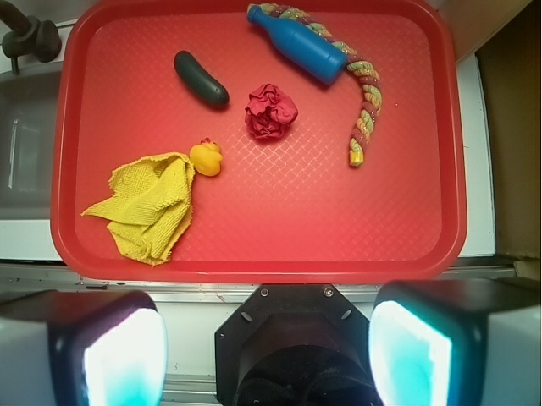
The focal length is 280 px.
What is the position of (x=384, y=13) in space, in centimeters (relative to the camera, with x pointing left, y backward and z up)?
(-14.0, -28.9, 21.2)

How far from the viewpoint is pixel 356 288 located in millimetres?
273

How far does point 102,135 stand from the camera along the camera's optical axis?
291mm

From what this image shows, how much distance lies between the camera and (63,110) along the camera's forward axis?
279mm

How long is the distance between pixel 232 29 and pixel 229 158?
0.14 metres

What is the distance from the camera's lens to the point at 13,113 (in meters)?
0.30

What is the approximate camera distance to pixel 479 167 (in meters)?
0.29

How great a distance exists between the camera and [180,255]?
0.28 meters

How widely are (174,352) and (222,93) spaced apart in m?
0.26

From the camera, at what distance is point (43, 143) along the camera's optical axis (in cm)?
29.5

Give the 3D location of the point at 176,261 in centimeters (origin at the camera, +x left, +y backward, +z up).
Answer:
(8.1, -27.8, -5.5)

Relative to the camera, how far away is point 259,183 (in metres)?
0.28

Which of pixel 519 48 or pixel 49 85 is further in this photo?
pixel 49 85

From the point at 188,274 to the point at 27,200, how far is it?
205mm

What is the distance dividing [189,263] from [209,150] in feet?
0.37

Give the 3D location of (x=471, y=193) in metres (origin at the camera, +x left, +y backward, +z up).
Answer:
(-0.233, -0.291, 0.015)

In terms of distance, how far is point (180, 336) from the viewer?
10.96 inches

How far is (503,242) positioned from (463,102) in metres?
0.16

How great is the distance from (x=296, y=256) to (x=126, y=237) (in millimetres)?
166
